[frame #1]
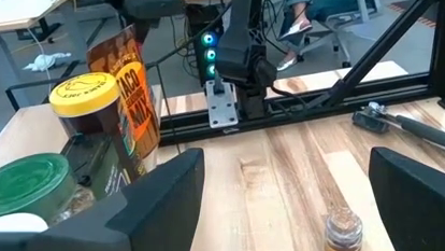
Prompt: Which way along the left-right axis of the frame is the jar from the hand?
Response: right

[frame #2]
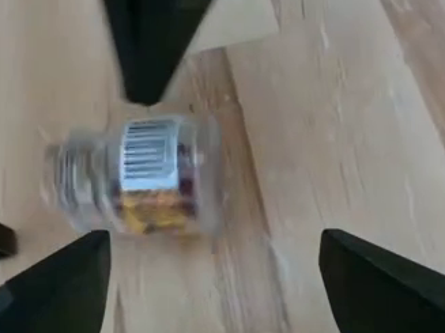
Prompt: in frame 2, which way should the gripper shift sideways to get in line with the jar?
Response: left

